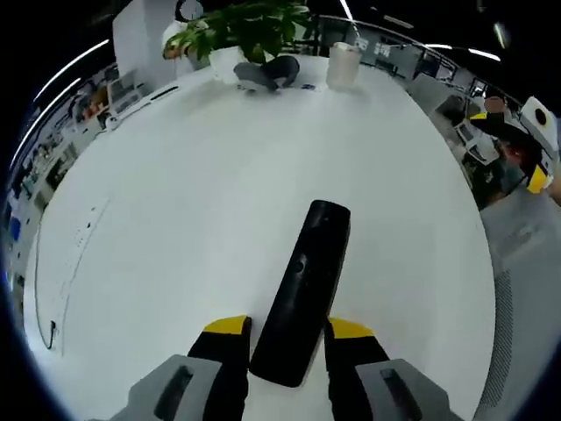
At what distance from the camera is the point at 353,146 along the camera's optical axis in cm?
23.8

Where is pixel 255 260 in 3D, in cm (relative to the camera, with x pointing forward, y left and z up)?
(14.8, 2.9, -2.7)

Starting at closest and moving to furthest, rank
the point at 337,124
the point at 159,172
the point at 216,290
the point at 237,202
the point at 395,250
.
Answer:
the point at 216,290
the point at 395,250
the point at 237,202
the point at 159,172
the point at 337,124

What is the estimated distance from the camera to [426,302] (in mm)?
129

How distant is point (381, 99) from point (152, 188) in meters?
0.58

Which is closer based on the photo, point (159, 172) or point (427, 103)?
point (159, 172)

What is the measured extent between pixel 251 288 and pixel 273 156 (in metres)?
0.16

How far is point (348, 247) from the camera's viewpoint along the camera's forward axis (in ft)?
0.51

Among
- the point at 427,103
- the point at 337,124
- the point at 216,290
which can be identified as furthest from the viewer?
the point at 427,103

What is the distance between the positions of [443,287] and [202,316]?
0.747 feet

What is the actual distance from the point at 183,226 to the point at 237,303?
94 mm

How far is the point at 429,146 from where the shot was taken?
0.28 m

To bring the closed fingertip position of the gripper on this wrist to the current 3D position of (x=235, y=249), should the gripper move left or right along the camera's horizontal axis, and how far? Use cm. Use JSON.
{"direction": "left", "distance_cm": 4.5}

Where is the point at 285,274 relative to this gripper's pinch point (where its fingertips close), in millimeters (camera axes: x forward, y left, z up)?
(13, 2, 15)

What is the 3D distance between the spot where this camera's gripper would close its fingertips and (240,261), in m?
0.05

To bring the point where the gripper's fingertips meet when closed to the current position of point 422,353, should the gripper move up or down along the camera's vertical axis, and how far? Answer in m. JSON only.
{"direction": "down", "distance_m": 0.061}

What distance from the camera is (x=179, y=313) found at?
4.73 inches

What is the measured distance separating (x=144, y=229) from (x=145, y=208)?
1.26 inches

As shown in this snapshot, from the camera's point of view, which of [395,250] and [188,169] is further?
[188,169]

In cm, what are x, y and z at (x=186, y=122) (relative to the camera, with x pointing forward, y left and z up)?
(27.8, 20.5, 20.4)

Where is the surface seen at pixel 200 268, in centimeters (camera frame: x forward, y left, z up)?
(14.2, 7.7, -3.6)

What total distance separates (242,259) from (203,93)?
1.645ft

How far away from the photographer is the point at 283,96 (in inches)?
13.21

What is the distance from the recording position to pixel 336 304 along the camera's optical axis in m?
0.13

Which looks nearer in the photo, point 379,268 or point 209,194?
point 379,268

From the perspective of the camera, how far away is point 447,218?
18.0 centimetres

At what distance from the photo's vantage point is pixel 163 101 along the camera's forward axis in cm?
39.0
